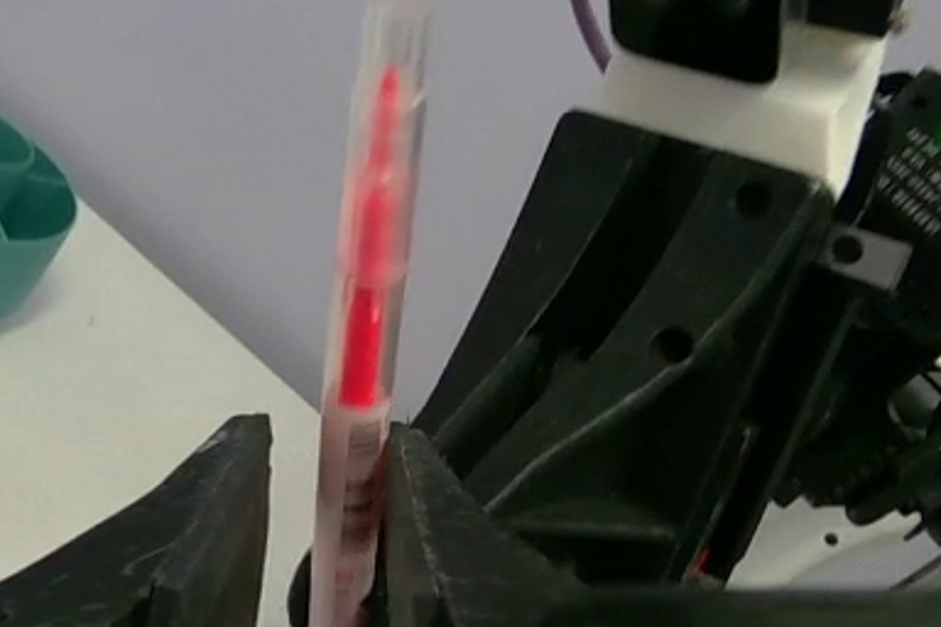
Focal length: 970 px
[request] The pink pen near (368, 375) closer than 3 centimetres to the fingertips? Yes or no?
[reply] yes
